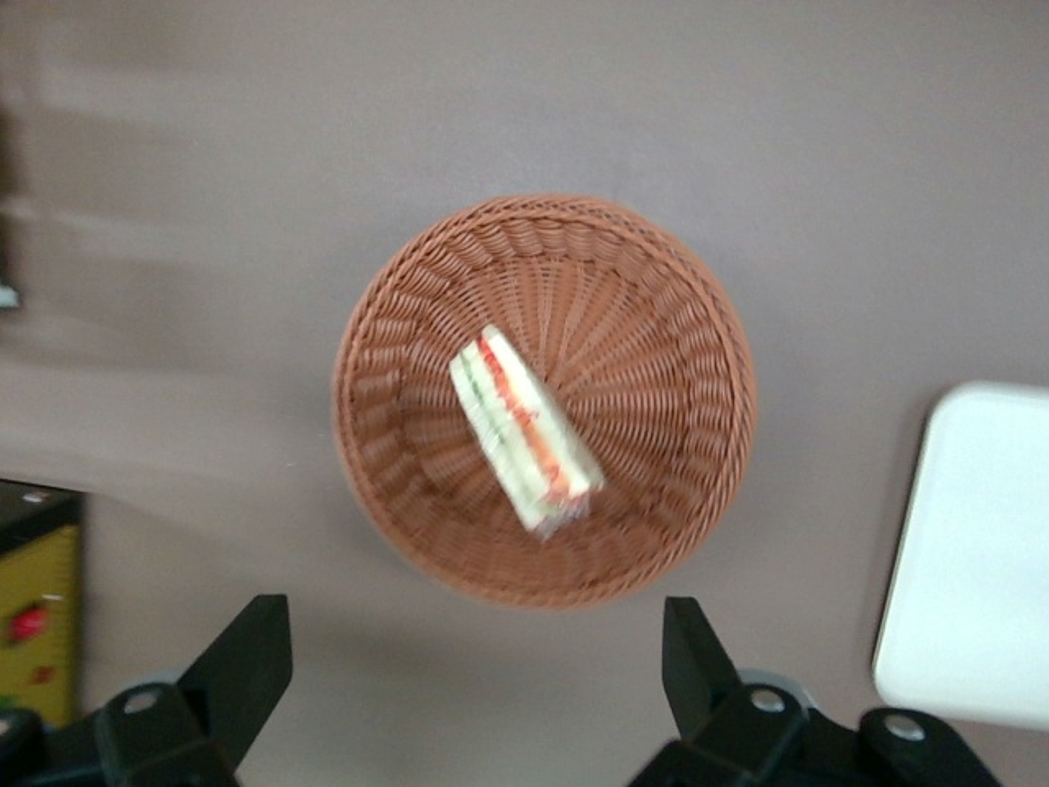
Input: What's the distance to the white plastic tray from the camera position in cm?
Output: Its depth is about 50.8 cm.
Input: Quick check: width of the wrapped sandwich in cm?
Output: Roughly 5.5 cm.
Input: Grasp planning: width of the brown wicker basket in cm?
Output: 28.9 cm wide.
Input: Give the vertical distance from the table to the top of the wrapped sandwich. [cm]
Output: It reaches 12.6 cm.
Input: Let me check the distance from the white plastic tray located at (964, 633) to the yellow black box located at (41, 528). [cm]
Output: Looks like 72.7 cm.
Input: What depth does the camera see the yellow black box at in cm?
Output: Approximately 48.0 cm.
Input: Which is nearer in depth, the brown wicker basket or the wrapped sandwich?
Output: The wrapped sandwich is closest.
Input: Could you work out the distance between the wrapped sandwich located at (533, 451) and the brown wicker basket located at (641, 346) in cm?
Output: Roughly 13.0 cm.
